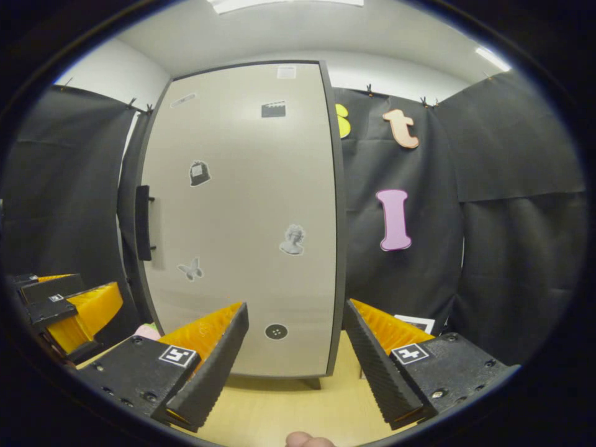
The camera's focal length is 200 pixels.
Q: How far do you reckon the door at pixel (x=239, y=216) is from the point at (x=144, y=285) in centimetres? Return JSON.
A: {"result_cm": 28.4}
Q: How far do you reckon the point at (x=380, y=264) is from the point at (x=231, y=111) in centimetres? Return JSON.
A: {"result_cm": 80.3}
Q: How far do you reckon the point at (x=419, y=181) is from the point at (x=321, y=94) in centimetres? Return JSON.
A: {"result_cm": 70.1}
Q: How far do you reckon the point at (x=429, y=292) is from the point at (x=166, y=125) in centimetres? Return JSON.
A: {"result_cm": 119.8}
